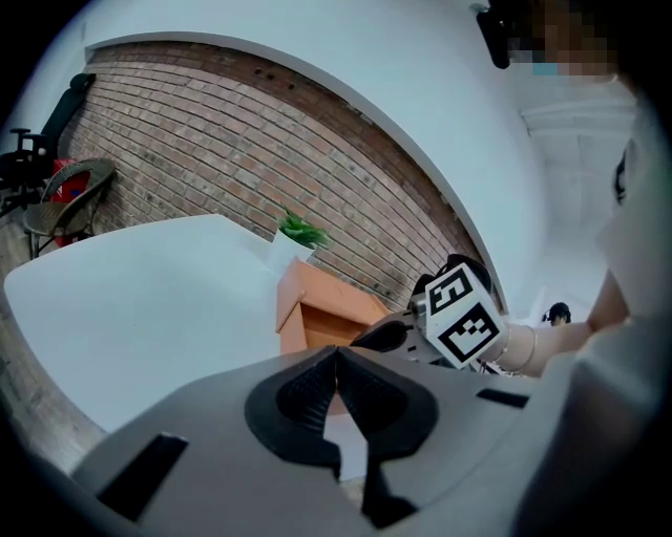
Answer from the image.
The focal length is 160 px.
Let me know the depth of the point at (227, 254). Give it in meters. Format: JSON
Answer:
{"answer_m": 0.320}
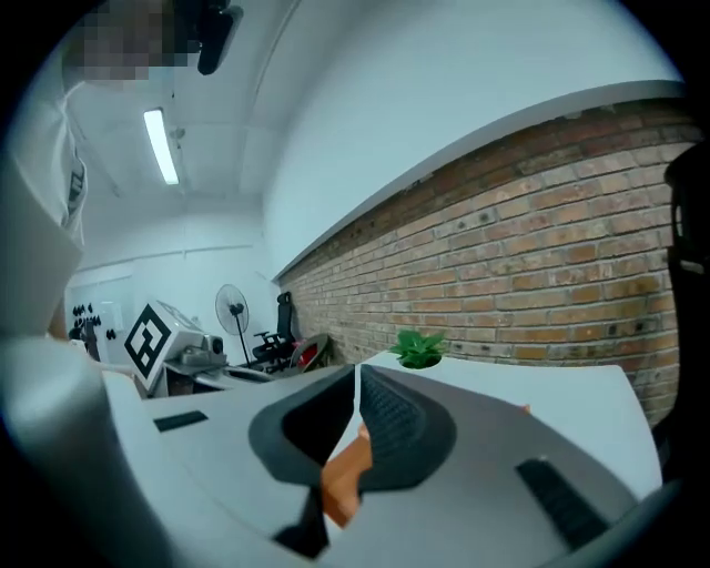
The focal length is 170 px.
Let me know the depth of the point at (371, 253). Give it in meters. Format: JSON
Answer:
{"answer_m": 0.949}
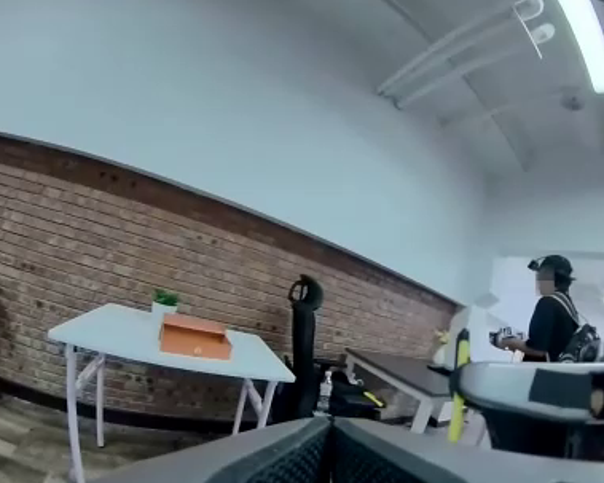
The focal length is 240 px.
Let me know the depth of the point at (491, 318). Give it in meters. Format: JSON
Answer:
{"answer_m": 2.349}
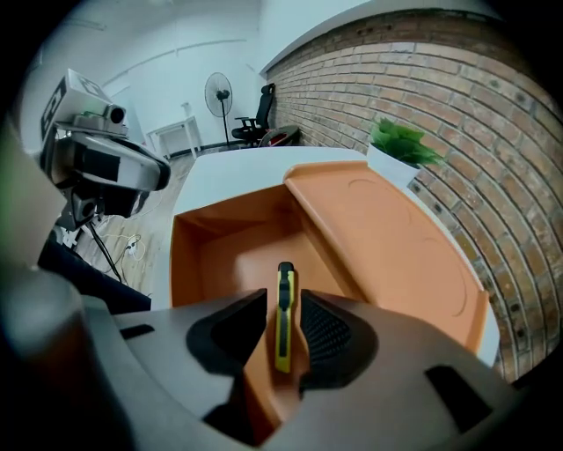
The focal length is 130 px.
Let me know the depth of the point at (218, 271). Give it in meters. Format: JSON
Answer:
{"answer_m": 0.135}
